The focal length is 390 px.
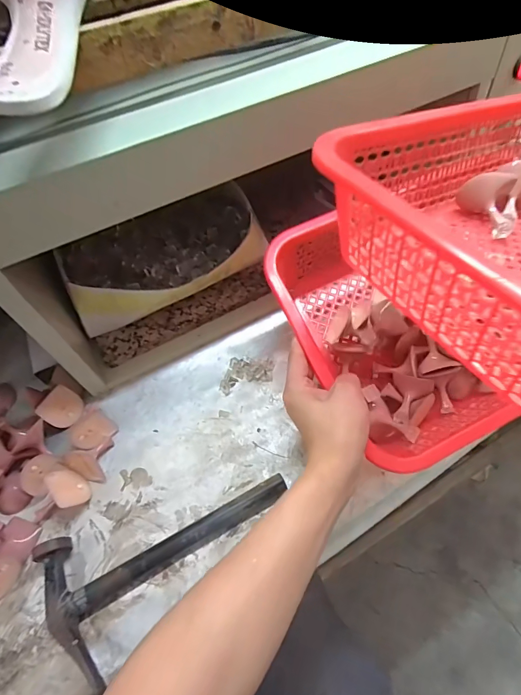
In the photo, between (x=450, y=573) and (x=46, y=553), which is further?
(x=450, y=573)

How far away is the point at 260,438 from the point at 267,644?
0.208m

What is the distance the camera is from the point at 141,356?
53.4 cm

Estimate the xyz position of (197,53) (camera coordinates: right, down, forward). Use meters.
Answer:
(-0.056, -0.264, 0.355)

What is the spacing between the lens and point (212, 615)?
0.911ft

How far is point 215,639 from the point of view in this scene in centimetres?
27.0

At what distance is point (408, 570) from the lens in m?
0.907

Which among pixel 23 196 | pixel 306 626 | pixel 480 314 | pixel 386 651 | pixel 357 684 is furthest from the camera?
pixel 386 651

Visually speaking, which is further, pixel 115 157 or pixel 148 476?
pixel 148 476

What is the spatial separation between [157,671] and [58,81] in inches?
15.95

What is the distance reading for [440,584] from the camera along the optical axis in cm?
88.5

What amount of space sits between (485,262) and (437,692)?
93.0cm

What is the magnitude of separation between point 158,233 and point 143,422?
0.879 feet

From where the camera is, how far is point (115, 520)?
0.430 m

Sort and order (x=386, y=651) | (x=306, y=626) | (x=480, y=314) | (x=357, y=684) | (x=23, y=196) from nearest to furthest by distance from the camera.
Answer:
(x=480, y=314), (x=23, y=196), (x=357, y=684), (x=306, y=626), (x=386, y=651)

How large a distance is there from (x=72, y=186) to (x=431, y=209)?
33.2 centimetres

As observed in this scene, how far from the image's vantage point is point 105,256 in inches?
21.34

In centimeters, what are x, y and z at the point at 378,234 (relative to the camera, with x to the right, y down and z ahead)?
(7.9, -7.5, 25.6)

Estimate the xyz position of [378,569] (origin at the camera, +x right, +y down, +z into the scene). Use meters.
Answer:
(0.285, 0.532, 0.910)

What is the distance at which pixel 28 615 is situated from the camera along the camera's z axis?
1.267 feet

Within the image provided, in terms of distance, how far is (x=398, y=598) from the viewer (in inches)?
34.86

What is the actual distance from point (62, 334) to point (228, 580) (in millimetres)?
327

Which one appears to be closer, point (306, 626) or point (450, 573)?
point (306, 626)
